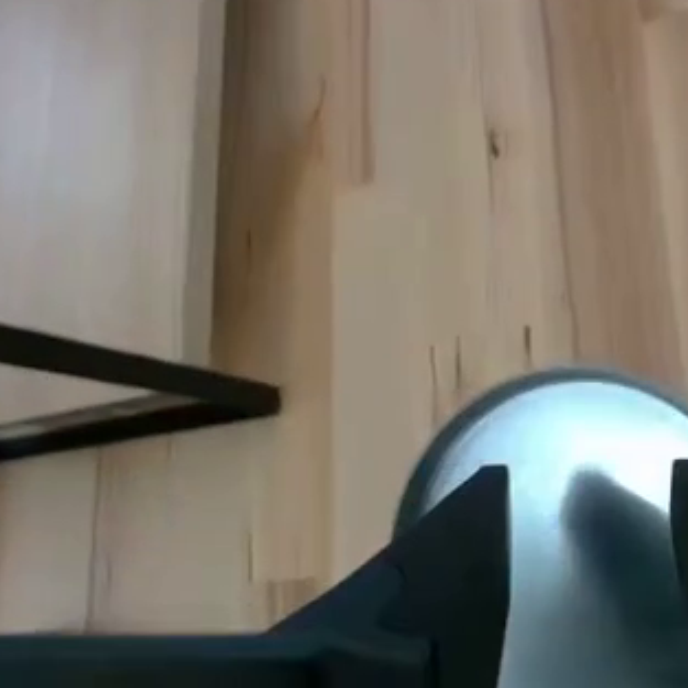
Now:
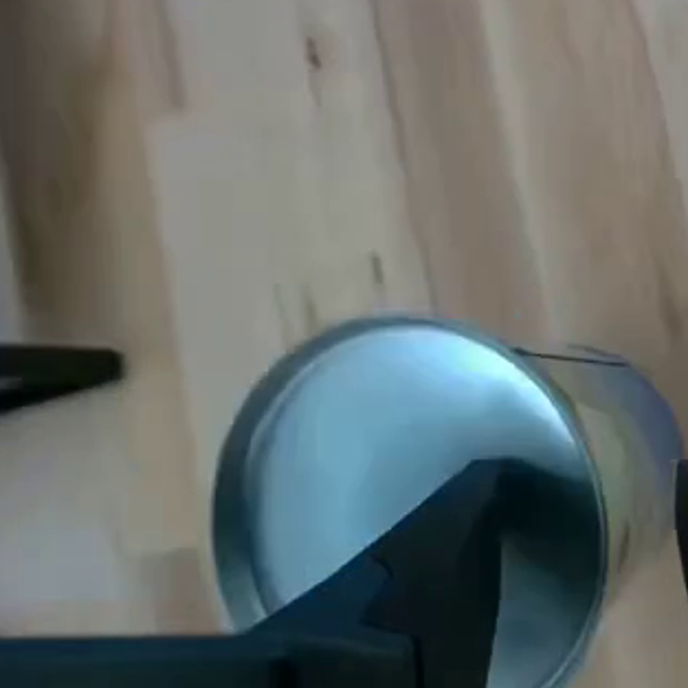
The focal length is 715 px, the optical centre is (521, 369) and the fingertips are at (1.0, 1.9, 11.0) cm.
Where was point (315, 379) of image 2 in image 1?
[488, 430]
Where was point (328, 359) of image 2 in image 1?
[501, 412]
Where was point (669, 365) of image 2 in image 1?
out of view
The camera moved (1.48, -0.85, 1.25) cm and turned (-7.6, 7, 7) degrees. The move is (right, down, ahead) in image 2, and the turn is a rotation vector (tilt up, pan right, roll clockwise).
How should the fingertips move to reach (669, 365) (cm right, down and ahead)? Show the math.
In image 1: out of view, so can't triangulate
Depth by eye ≈ 19.5 cm
Right of the camera = (x - centre x) × depth / focal length = (669 - 521) × 19.5 / 715 = 4.0 cm
Down from the camera = (y - centre y) × depth / focal length = (365 - 369) × 19.5 / 715 = -0.1 cm
From the fingertips = (right, down, depth) - fingertips = (4.0, -0.1, 19.5) - (1.0, 1.9, 11.0) = (3.0, -2.0, 8.5) cm
Is that point where the fingertips would close? no
